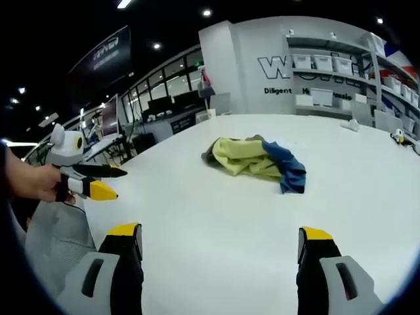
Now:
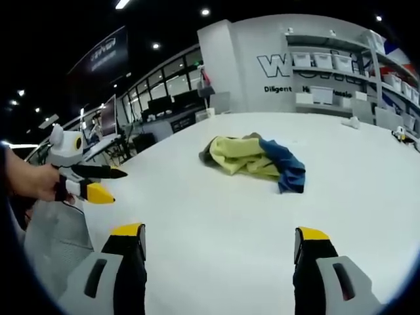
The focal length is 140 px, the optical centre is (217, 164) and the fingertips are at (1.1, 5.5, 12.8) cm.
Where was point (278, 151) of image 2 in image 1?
[280, 152]
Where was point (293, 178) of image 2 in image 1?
[294, 179]
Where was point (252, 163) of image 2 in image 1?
[255, 165]
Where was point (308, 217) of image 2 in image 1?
[309, 217]
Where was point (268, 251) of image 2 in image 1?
[272, 250]
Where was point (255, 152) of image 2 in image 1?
[258, 154]
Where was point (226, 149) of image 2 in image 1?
[229, 150]
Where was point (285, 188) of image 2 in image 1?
[287, 189]
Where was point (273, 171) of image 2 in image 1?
[275, 172]
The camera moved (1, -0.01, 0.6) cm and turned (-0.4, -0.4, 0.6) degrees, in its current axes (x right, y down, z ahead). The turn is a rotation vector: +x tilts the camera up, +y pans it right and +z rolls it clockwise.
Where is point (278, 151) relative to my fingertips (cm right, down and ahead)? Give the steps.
In image 1: (280, 152)
Lens distortion: small
Corrected for the turn = (280, 152) rotated by (0.4, 0.4, -0.6) degrees = (281, 150)
Parallax in x = 281 - 278 = 3 px, too small to triangulate
Depth ≈ 26.6 cm
Right of the camera ≈ 12.5 cm
Down from the camera ≈ -2.7 cm
Offset = (right, down, depth) - fingertips = (12.5, -2.7, 26.6) - (1.1, 5.5, 12.8) = (11.4, -8.2, 13.8) cm
Would closing now pinch that exact spot? no
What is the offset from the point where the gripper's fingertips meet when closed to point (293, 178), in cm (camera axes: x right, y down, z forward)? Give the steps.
In image 1: (294, 179)
Lens distortion: too large to triangulate
Depth ≈ 24.8 cm
Right of the camera ≈ 15.0 cm
Down from the camera ≈ 2.7 cm
Offset = (right, down, depth) - fingertips = (15.0, 2.7, 24.8) - (1.1, 5.5, 12.8) = (13.9, -2.8, 12.0) cm
Would closing now pinch that exact spot? no
